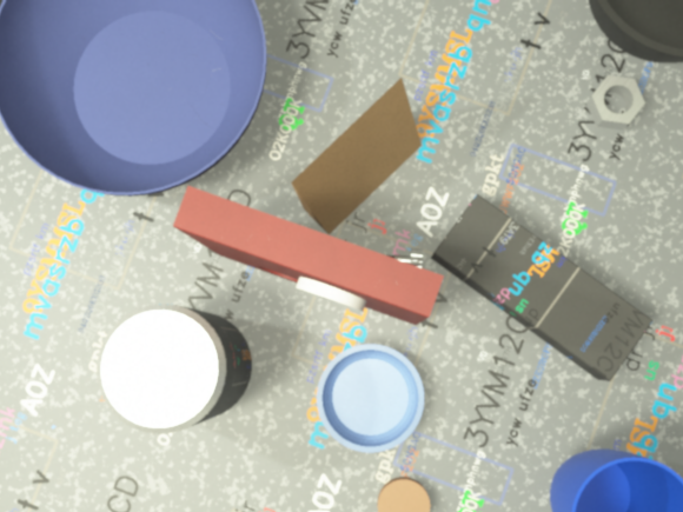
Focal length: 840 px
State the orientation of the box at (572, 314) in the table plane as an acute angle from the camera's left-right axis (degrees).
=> 37 degrees
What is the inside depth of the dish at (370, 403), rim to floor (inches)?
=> 0.6 inches
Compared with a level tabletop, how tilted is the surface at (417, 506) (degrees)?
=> 0 degrees
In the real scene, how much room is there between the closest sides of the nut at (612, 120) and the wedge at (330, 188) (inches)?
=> 4.8 inches
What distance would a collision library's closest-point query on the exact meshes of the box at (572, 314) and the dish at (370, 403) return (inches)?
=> 2.6 inches
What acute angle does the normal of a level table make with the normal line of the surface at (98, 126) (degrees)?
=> 0 degrees
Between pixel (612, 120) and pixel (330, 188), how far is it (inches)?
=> 8.0 inches
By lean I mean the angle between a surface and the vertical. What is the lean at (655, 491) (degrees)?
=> 6 degrees
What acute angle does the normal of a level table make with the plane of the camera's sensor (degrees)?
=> 83 degrees
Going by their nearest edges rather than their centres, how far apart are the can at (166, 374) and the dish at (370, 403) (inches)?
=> 1.9 inches
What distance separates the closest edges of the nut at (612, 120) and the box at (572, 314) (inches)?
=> 3.8 inches
